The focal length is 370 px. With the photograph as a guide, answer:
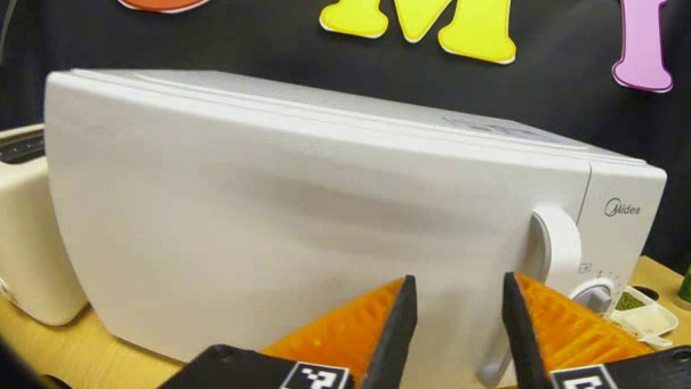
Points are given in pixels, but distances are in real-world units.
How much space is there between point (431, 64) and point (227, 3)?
1.176ft

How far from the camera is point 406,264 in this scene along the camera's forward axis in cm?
18.2

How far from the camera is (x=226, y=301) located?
0.19 meters

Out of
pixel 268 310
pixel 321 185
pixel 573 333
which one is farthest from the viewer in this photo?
pixel 268 310

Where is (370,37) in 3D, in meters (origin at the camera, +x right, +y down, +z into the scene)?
(0.028, -0.276, 0.522)

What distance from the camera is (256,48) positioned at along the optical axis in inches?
20.60

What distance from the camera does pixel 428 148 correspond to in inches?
6.45

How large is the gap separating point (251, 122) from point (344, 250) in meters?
0.08

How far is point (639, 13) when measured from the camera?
0.45 meters

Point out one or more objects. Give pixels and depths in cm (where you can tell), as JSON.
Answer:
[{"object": "tray", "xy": [645, 316], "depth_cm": 31.2}, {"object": "white microwave", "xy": [290, 219], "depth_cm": 17.2}, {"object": "cream toaster", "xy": [10, 231]}]

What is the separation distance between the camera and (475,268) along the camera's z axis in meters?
0.19

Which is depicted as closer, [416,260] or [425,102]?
[416,260]

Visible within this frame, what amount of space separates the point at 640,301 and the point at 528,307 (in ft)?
1.32

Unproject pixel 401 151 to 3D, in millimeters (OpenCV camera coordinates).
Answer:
(25, -22, 163)

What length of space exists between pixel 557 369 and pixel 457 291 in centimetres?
11.8

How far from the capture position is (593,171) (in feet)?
0.55

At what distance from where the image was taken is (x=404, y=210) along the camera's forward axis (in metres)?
0.17

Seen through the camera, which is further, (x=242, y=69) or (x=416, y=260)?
(x=242, y=69)
